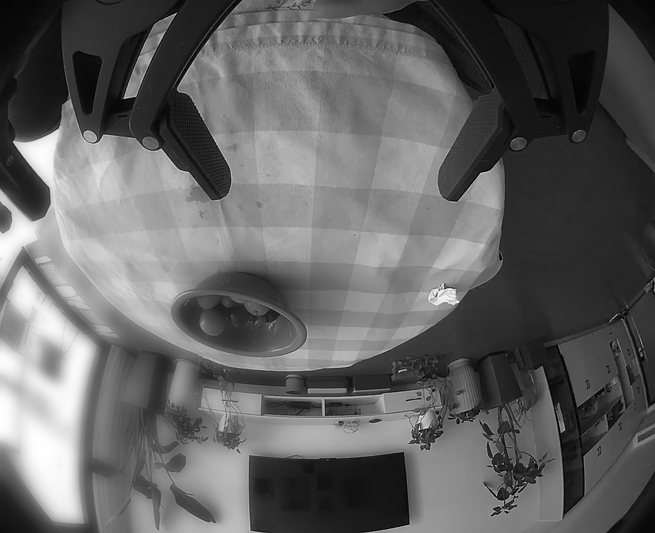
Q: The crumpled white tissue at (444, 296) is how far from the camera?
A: 34.3cm
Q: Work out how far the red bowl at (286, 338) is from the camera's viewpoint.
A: 37.8cm
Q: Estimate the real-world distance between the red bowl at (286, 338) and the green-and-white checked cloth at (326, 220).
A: 20.7cm
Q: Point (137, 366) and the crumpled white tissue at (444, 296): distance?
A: 251.0cm
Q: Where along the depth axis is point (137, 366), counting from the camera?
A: 165.0cm
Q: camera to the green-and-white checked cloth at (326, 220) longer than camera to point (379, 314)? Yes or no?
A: no
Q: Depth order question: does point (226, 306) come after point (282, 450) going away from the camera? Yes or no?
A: no
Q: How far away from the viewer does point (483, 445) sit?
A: 173.7cm
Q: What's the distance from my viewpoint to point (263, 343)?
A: 39.7cm
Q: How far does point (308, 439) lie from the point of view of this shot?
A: 187.2cm
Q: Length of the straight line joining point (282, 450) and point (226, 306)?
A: 212.8cm
